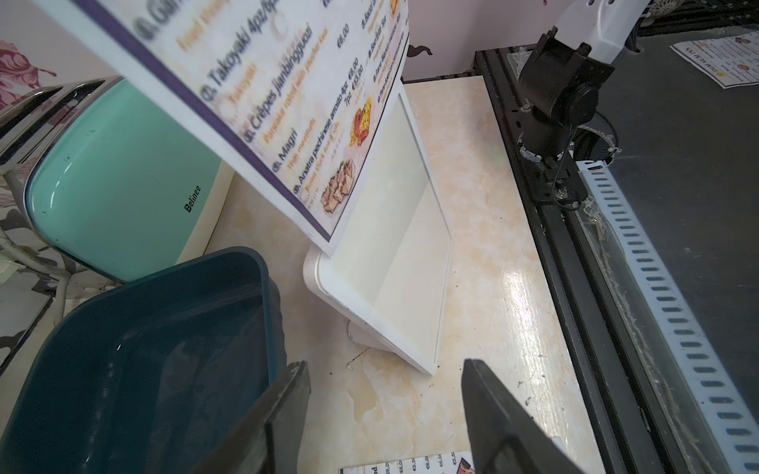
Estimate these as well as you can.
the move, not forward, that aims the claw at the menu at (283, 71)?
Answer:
1.3 inches left and 3.6 inches up
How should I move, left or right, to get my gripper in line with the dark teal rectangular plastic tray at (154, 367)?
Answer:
left
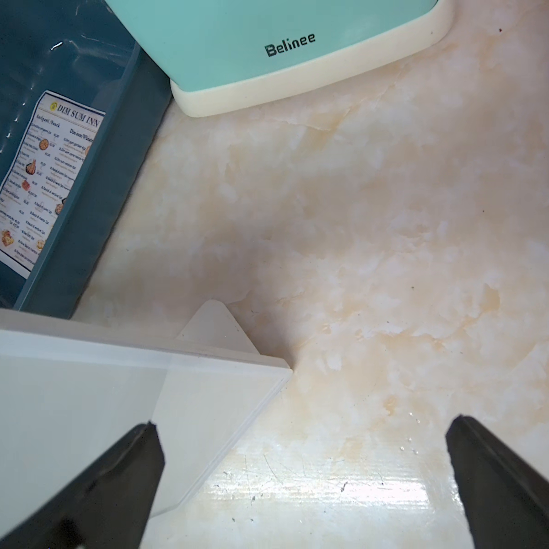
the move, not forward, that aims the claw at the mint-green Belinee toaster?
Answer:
2.3 inches left and 4.8 inches up
